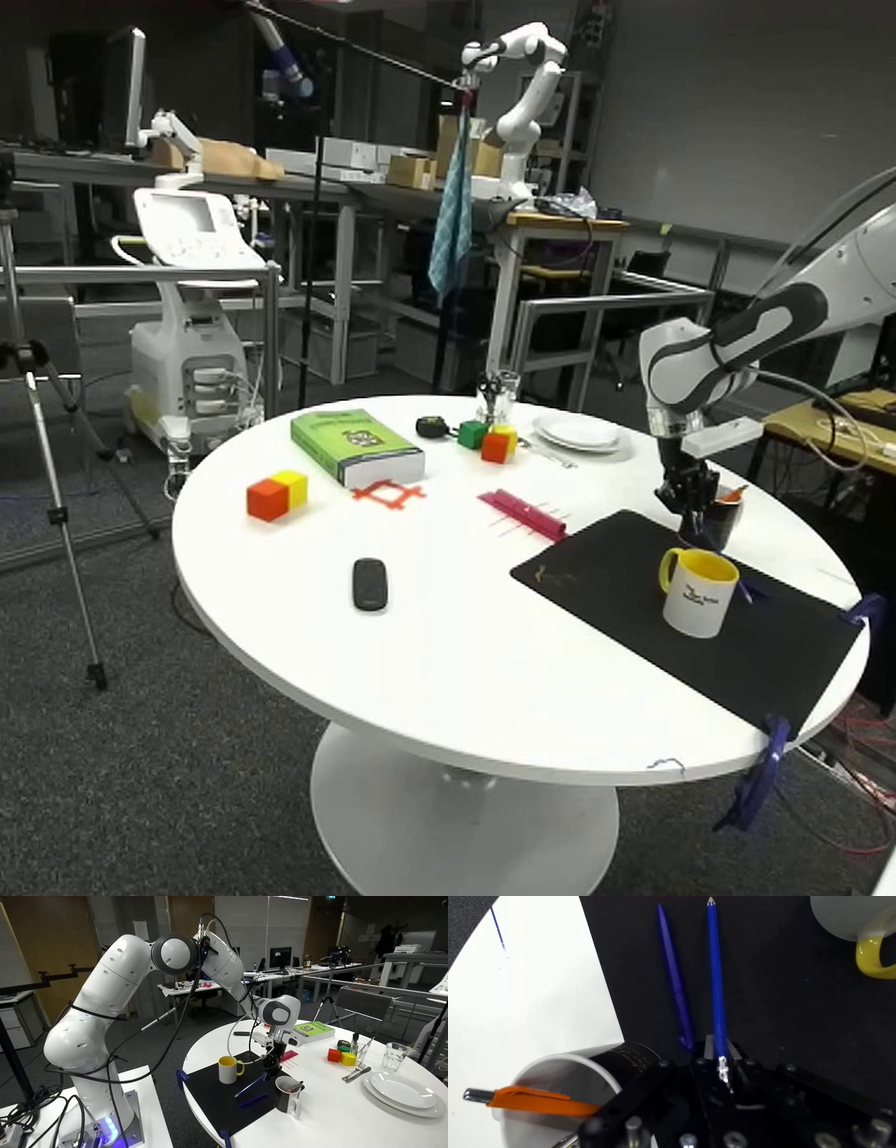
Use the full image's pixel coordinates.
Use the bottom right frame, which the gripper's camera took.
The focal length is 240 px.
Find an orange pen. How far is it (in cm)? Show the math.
Position in the image: (542, 1102)
Edge pixels: (530, 1111), (533, 1088)
Apparent size = √((533 − 530)² + (1111 − 1088)²) = 23 px
True size ≈ 1.4 cm
Distance = focal length × true size ÷ apparent size = 240 × 1.4 ÷ 23 = 14.6 cm
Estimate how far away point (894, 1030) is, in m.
0.19
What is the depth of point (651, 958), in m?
0.23
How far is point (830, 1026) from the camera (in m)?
0.20
